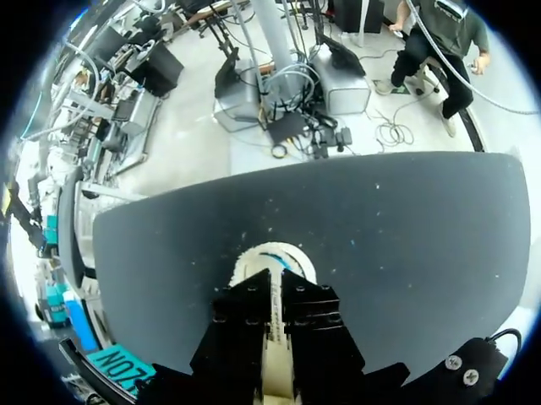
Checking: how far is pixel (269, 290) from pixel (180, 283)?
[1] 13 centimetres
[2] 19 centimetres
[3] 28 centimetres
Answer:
[2] 19 centimetres
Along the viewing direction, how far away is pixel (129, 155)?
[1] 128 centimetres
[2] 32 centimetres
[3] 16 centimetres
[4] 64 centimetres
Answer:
[1] 128 centimetres
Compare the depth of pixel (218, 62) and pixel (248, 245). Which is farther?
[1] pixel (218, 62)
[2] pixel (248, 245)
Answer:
[1] pixel (218, 62)
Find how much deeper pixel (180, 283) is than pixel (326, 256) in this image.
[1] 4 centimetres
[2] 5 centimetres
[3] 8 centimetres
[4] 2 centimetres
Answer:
[1] 4 centimetres
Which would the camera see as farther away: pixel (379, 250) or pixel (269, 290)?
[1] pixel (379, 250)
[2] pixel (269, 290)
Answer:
[1] pixel (379, 250)
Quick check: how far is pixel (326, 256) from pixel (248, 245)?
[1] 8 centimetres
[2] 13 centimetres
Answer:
[1] 8 centimetres
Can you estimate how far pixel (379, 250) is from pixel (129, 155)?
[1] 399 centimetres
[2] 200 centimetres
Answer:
[2] 200 centimetres
